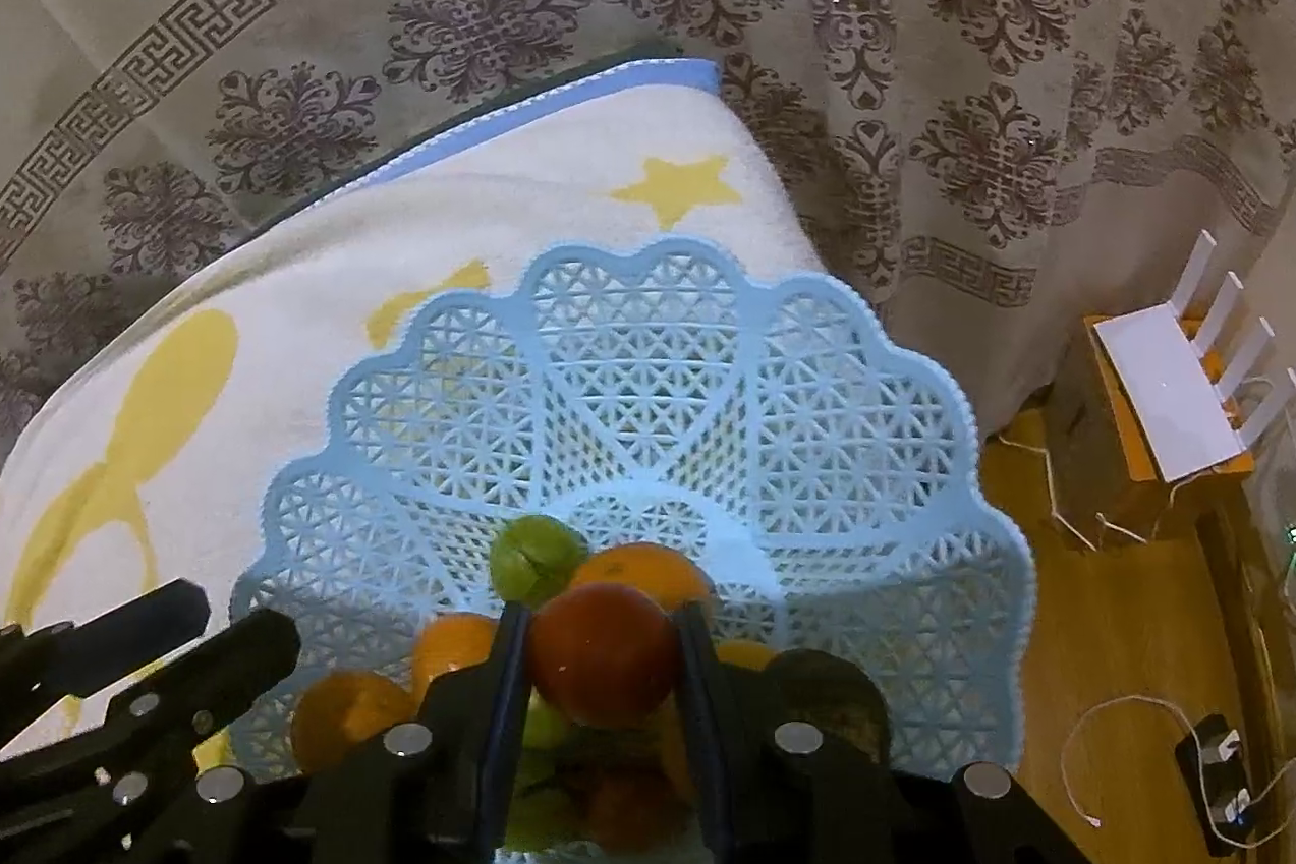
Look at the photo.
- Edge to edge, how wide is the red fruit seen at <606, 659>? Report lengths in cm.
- The estimated width of the red fruit seen at <606, 659> is 2.8 centimetres.
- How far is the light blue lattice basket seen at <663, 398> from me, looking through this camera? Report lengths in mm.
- Seen from the camera, the light blue lattice basket seen at <663, 398> lies at a depth of 195 millimetres.
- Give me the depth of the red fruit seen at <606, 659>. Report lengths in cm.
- The camera is separated from the red fruit seen at <606, 659> by 10.4 centimetres.
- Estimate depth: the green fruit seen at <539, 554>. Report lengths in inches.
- The distance from the camera to the green fruit seen at <539, 554> is 7.0 inches.
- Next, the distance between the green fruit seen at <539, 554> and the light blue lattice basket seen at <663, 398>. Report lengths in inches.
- The actual distance between the green fruit seen at <539, 554> and the light blue lattice basket seen at <663, 398> is close to 2.4 inches.
